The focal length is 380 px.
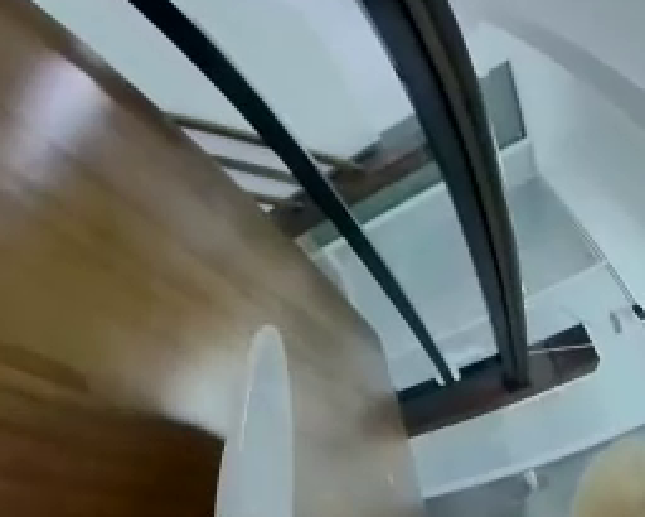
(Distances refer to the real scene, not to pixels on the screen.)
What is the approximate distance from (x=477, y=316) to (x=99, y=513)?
12.401 ft

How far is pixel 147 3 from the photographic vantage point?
31.3 centimetres

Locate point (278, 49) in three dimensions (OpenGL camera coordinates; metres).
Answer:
(-0.173, 1.013, -1.788)

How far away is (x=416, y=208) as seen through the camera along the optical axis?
4473 mm

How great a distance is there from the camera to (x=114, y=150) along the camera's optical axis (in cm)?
23.4

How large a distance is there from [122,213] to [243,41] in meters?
1.804

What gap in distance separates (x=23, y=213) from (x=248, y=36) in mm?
1859

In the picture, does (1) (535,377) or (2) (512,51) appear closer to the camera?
(1) (535,377)

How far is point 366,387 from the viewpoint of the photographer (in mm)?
481

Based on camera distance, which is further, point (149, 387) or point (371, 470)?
point (371, 470)

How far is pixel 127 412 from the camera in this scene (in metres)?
0.144

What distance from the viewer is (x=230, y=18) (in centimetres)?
161.3

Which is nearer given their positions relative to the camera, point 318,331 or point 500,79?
point 318,331

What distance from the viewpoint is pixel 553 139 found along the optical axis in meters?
3.679

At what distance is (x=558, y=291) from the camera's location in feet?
11.056

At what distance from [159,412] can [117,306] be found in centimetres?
5.8

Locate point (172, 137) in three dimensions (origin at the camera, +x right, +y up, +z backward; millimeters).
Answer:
(-126, 111, -319)
